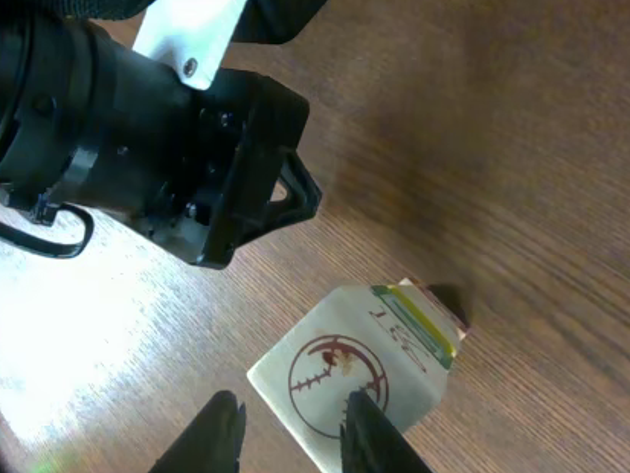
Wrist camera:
The estimated depth of the point at (380, 3) from the camera is 27.1 cm.
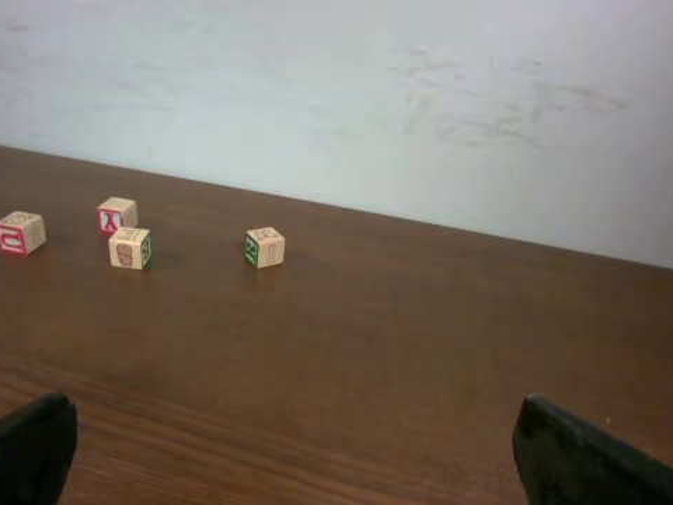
The estimated depth of the point at (411, 321) from the camera is 43.4 cm.
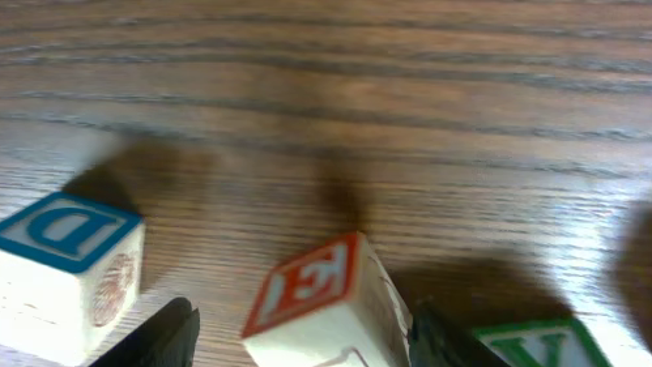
The estimated depth of the point at (516, 109) from the camera is 9.9 cm.
